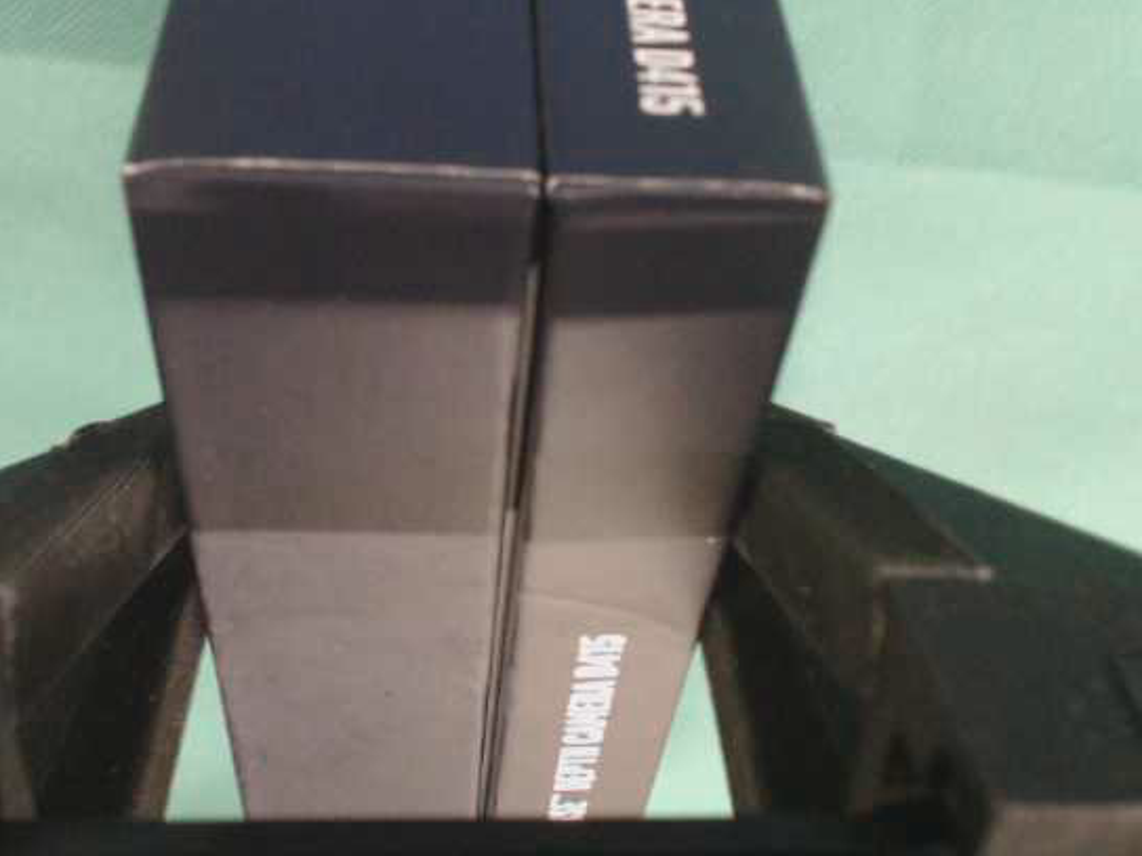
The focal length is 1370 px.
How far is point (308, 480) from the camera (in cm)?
11.9
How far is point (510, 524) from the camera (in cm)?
12.5
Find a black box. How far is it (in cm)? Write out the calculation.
Position in the image: (335, 156)
Opposite edges: (154, 332), (522, 332)
Apparent span = 522 − 154 = 368 px
Real span ≈ 2.8 cm
Depth = focal length × real span / apparent span = 1370 × 2.8 / 368 = 10.4 cm
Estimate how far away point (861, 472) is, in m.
0.12
